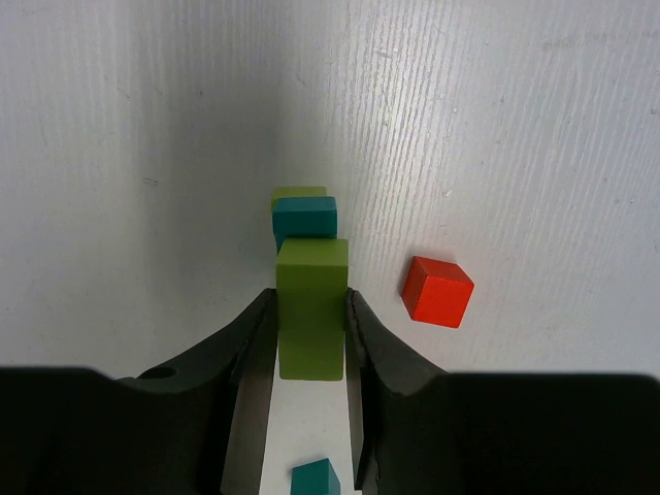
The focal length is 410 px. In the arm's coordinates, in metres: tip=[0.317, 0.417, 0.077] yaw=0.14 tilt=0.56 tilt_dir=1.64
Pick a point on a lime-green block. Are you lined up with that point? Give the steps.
Lime-green block: at (312, 265)
Going straight down, the gripper lands at: (313, 298)
Error right in the picture: about 0.000 m
Error up in the picture: about 0.015 m
Picture right, in the arm's axes = (cos(yaw), sin(yaw)) = (cos(0.14), sin(0.14)) = (0.990, 0.140)
Picture up, in the arm's axes = (-sin(yaw), cos(yaw)) = (-0.140, 0.990)
Move = error right * picture right + error up * picture up = 0.000 * (0.990, 0.140) + 0.015 * (-0.140, 0.990) = (-0.002, 0.015) m
Goal = tip + move = (0.317, 0.417) + (-0.002, 0.015) = (0.315, 0.432) m
Distance to move = sqrt((-0.002)^2 + 0.015^2) = 0.015 m
Lined up (within 0.02 m)? 0.015 < 0.02, so yes
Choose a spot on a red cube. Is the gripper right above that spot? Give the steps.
Red cube: at (436, 293)
Going straight down, the gripper lands at: (313, 298)
Error right in the picture: about 0.059 m
Error up in the picture: about -0.015 m
Picture right, in the arm's axes = (cos(yaw), sin(yaw)) = (cos(0.14), sin(0.14)) = (0.990, 0.140)
Picture up, in the arm's axes = (-sin(yaw), cos(yaw)) = (-0.140, 0.990)
Move = error right * picture right + error up * picture up = 0.059 * (0.990, 0.140) + (-0.015) * (-0.140, 0.990) = (0.061, -0.007) m
Goal = tip + move = (0.317, 0.417) + (0.061, -0.007) = (0.378, 0.410) m
Distance to move = sqrt(0.061^2 + (-0.007)^2) = 0.061 m
Lined up (within 0.02 m)? 0.061 >= 0.02, so no
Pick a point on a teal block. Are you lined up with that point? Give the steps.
Teal block: at (315, 479)
Going straight down, the gripper lands at: (313, 298)
Error right in the picture: about 0.001 m
Error up in the picture: about -0.151 m
Picture right, in the arm's axes = (cos(yaw), sin(yaw)) = (cos(0.14), sin(0.14)) = (0.990, 0.140)
Picture up, in the arm's axes = (-sin(yaw), cos(yaw)) = (-0.140, 0.990)
Move = error right * picture right + error up * picture up = 0.001 * (0.990, 0.140) + (-0.151) * (-0.140, 0.990) = (0.022, -0.149) m
Goal = tip + move = (0.317, 0.417) + (0.022, -0.149) = (0.339, 0.268) m
Distance to move = sqrt(0.022^2 + (-0.149)^2) = 0.151 m
Lined up (within 0.02 m)? 0.151 >= 0.02, so no
